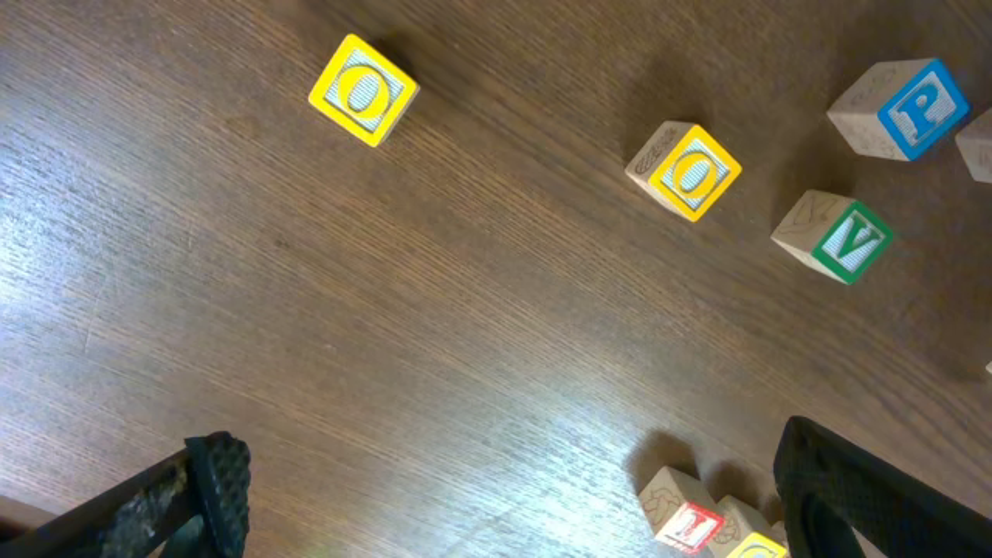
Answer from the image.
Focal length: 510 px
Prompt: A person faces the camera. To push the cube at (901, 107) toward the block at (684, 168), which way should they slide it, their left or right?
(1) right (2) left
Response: 1

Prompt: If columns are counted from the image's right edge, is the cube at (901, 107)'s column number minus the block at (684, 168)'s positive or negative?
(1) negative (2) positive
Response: 1

